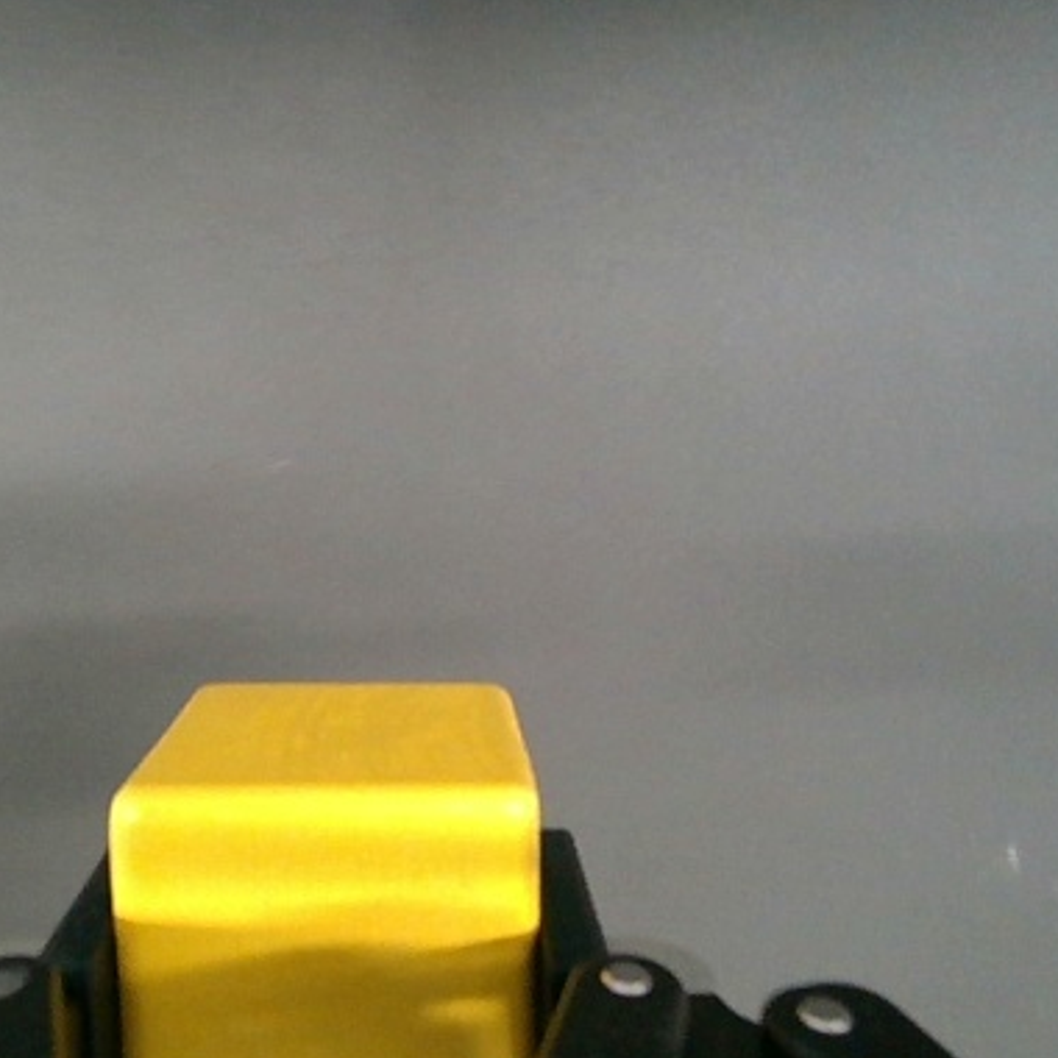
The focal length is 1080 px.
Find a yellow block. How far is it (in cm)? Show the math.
Location: (324, 847)
Edges: (118, 934), (535, 934)
Size in the image = 535 − 118 = 417 px
Physical size ≈ 4.7 cm
Distance from the camera = focal length × physical size / size in the image = 1080 × 4.7 / 417 = 12.2 cm
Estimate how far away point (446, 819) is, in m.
0.120
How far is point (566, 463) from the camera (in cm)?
36.6
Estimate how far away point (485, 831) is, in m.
0.120
